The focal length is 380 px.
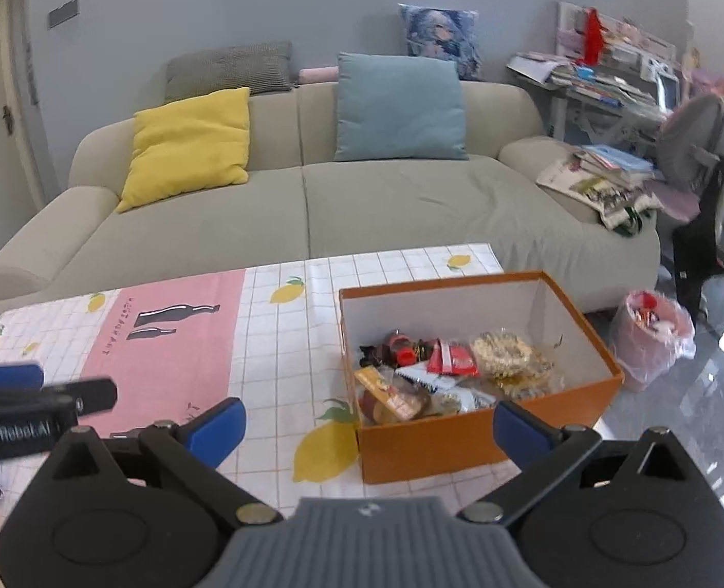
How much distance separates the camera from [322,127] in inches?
51.12

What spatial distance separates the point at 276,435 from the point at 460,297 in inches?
12.00

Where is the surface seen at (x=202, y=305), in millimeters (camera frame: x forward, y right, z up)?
(663, -292, -19)

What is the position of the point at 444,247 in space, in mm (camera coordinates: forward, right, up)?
(795, 172, 98)

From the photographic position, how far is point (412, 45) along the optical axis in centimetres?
128.0

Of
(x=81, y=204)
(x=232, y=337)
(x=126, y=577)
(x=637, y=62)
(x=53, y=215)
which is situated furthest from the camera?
(x=637, y=62)

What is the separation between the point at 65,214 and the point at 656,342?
1813 millimetres

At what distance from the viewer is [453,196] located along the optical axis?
971 millimetres

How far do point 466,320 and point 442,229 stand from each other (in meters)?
0.359

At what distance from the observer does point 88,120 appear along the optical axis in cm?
126.6

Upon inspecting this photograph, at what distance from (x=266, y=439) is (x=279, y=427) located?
0.079 ft

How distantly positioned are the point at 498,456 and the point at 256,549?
1.347ft

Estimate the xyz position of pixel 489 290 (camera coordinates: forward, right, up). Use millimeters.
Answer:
(518, 178, 6)

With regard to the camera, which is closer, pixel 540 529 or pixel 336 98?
pixel 540 529

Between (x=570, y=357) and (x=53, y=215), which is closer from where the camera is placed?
(x=570, y=357)

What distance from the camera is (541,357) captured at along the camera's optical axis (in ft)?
1.588

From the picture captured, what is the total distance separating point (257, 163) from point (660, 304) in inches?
55.43

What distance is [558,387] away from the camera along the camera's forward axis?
1.484 ft

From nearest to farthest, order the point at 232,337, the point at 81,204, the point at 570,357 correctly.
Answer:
the point at 570,357 < the point at 232,337 < the point at 81,204

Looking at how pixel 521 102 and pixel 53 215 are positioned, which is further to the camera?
pixel 521 102

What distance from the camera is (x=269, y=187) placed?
3.583 feet

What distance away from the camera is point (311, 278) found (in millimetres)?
719

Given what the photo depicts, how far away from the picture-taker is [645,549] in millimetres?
36
